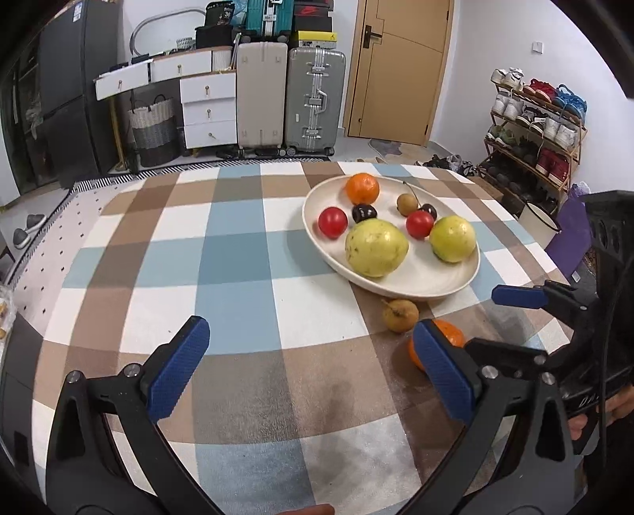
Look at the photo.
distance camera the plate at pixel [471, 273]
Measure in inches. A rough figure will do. Roughly 8 inches.
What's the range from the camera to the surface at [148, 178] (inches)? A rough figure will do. Somewhere near 13 inches.
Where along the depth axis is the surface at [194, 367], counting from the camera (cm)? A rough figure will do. It's about 9 centimetres away.
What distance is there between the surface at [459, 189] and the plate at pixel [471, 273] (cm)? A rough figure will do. Looks like 27 centimetres.
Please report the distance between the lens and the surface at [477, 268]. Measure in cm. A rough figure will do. Roughly 19 centimetres.
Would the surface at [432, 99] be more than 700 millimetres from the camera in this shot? yep
